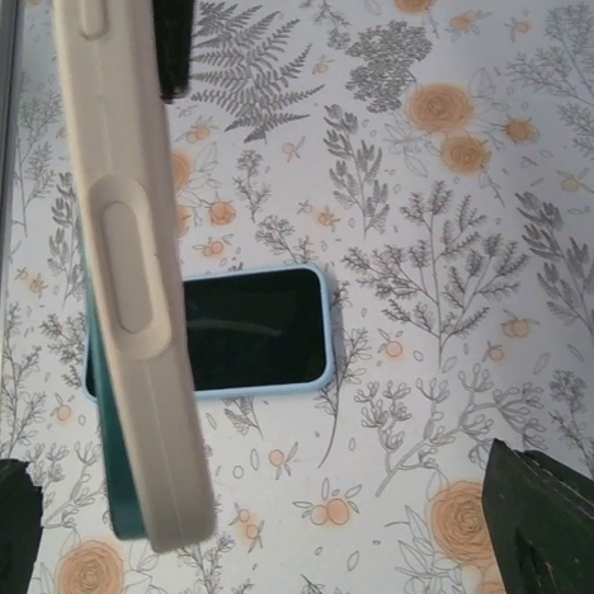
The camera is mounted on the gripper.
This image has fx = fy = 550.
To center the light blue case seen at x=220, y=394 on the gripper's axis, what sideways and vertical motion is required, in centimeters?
3.1 to the left and 11.6 down
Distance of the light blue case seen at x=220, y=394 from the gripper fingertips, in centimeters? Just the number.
22.3
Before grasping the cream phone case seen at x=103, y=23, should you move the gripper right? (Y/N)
N
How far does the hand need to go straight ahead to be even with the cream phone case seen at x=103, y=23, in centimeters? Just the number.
1.5
